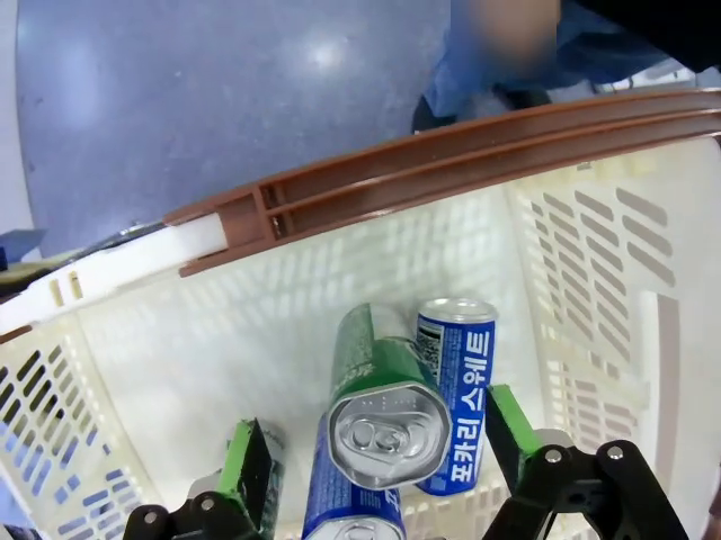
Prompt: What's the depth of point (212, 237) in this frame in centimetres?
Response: 7.7

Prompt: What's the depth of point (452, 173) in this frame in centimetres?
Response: 7.3

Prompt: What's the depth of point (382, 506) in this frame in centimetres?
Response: 17.5

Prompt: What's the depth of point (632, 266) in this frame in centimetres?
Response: 14.8

